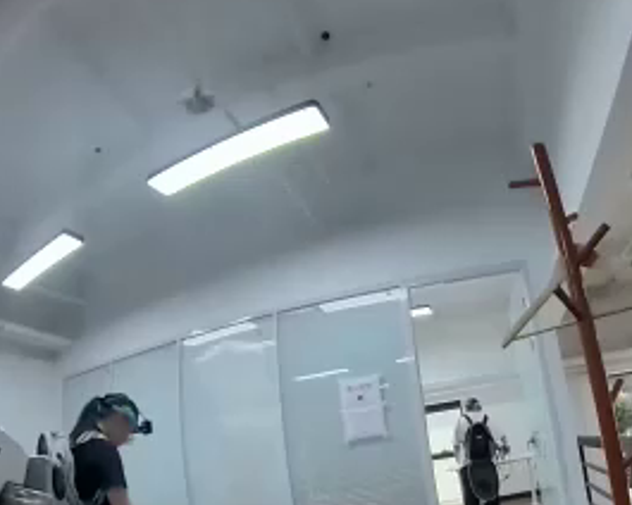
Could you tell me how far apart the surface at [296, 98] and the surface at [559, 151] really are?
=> 6.0 feet
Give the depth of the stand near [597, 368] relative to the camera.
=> 1.5 feet
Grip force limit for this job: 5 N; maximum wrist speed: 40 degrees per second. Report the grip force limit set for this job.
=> The grip force limit is 5 N.
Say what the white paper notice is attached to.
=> A glass partition panel
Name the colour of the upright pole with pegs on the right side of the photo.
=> Reddish brown
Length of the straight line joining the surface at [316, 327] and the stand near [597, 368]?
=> 8.6 feet
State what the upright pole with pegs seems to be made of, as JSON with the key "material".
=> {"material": "wood"}
